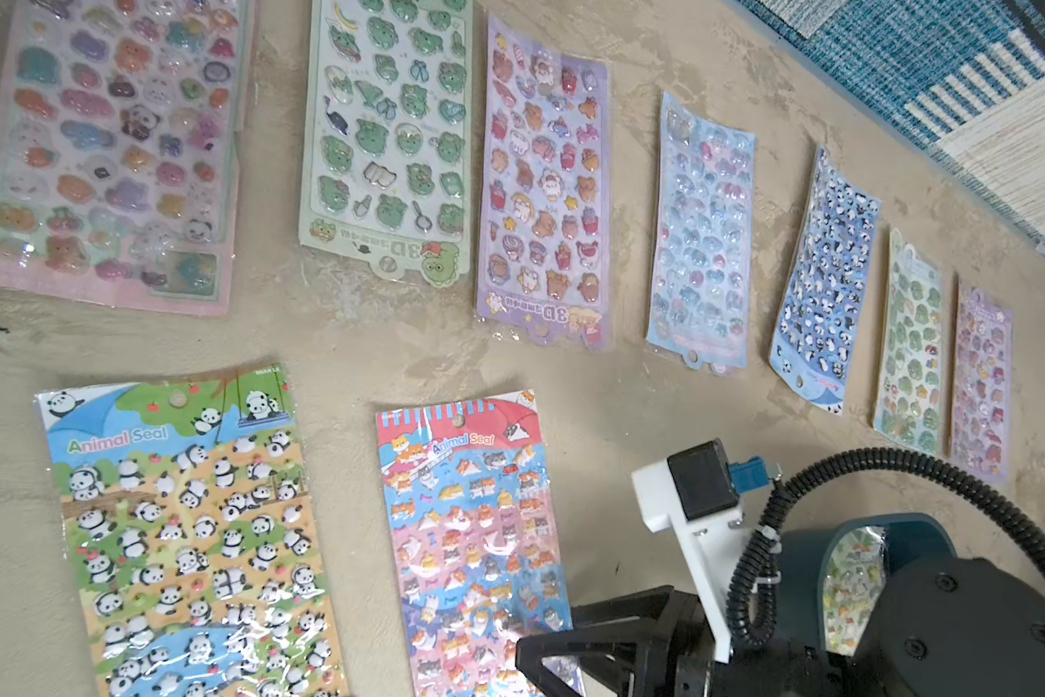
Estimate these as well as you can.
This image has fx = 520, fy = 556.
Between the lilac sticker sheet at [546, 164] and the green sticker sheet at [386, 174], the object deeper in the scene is the lilac sticker sheet.
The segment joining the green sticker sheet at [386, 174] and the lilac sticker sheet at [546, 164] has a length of 0.108 m.
